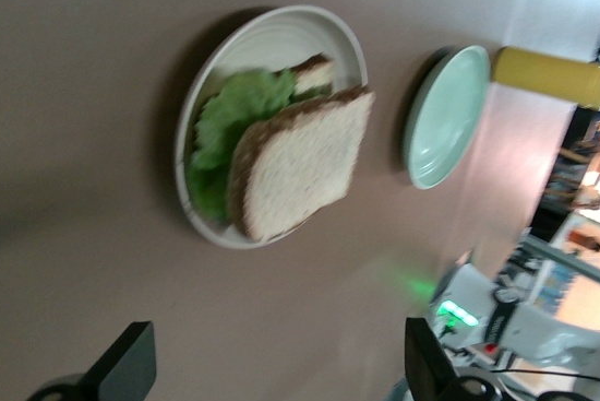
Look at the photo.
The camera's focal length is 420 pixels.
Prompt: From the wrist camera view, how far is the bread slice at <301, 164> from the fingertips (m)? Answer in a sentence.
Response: The bread slice at <301, 164> sits 0.161 meters from the gripper's fingertips.

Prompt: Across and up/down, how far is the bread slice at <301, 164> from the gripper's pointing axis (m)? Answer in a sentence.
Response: To line the gripper up with the bread slice at <301, 164> in its own frame, it should move 0.004 meters to the right and 0.052 meters up.

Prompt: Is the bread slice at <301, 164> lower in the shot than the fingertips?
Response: No.

